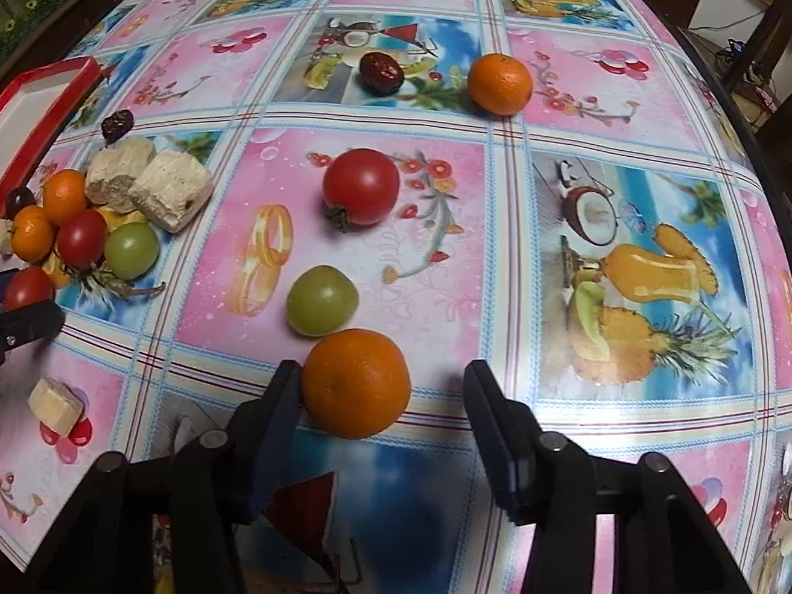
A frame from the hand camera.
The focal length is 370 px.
Which object has less sideways clearance from the picture's right border, the red tomato at column 360, row 185 or the pale sugarcane chunk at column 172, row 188? the red tomato
In the picture, is moving to the pale sugarcane chunk from the centre a move towards or away from the right edge? away from
